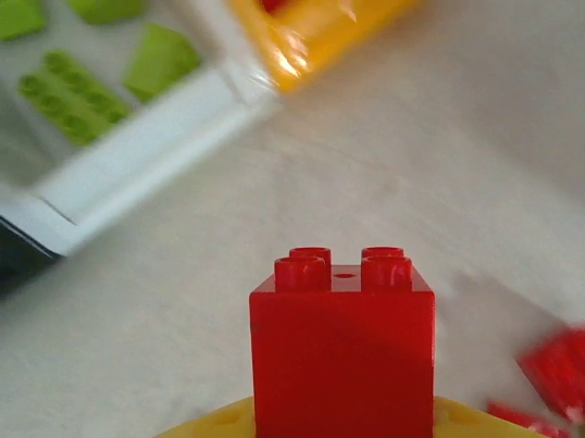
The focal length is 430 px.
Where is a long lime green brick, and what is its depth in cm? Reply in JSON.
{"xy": [61, 89], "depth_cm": 21.4}
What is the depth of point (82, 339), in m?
0.212
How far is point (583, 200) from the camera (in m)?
0.211
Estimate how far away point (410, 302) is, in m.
0.071
